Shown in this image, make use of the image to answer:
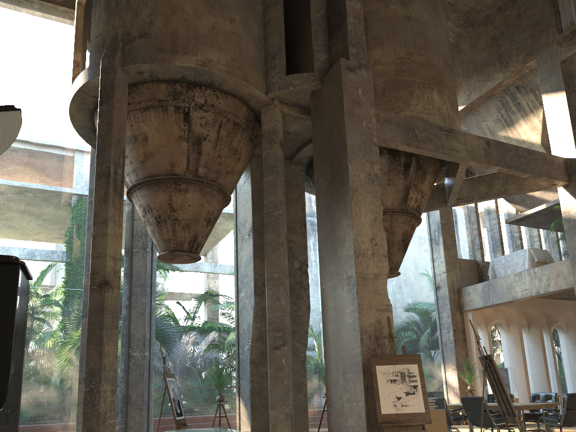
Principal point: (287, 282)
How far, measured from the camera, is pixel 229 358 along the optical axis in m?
48.5

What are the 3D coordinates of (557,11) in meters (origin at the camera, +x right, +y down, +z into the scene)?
(6.82, -6.87, 12.52)

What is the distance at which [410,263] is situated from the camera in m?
60.1

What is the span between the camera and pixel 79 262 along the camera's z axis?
43020mm

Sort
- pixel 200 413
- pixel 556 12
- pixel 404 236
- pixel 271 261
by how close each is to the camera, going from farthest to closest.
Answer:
pixel 200 413
pixel 556 12
pixel 404 236
pixel 271 261

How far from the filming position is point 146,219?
9168 mm

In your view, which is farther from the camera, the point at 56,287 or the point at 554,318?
the point at 56,287

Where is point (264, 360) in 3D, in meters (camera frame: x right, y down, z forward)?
(-0.50, 1.66, 10.59)

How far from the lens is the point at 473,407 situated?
9391mm

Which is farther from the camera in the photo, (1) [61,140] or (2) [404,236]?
(1) [61,140]

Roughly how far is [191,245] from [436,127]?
218 inches

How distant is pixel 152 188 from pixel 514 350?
40.9 feet

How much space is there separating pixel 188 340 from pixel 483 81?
3375 centimetres

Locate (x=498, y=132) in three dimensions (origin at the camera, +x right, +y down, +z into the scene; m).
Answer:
(6.38, -4.57, 15.01)

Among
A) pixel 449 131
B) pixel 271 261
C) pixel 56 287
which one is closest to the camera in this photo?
pixel 271 261

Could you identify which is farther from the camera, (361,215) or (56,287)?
(56,287)

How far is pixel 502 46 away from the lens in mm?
13851

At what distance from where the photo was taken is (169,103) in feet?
27.8

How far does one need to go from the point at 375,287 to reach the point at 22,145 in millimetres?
43673

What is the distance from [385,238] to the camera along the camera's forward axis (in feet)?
25.5

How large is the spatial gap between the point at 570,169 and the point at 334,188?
279 inches

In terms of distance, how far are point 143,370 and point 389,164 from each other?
7038mm

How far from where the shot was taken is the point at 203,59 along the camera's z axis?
8166 millimetres
